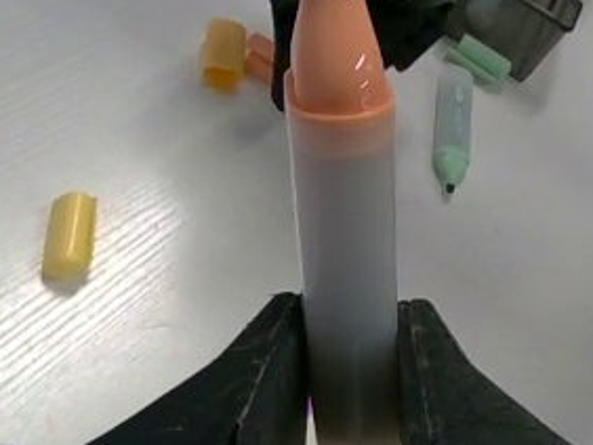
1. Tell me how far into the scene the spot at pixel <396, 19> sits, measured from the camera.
0.407 m
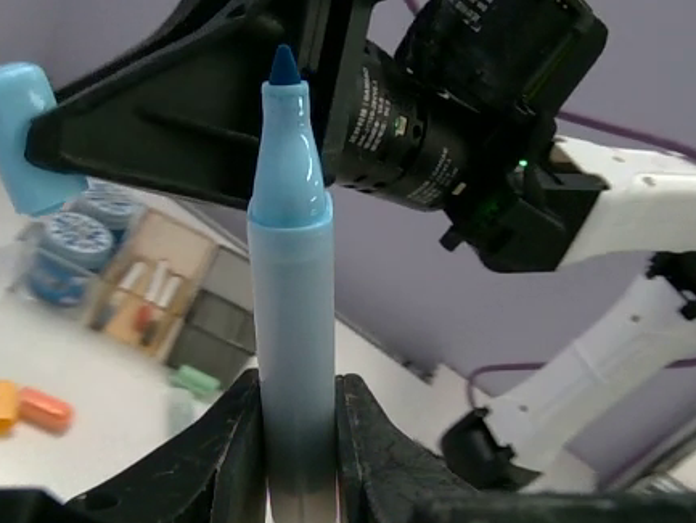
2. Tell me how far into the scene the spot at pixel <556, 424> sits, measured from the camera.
0.531 m
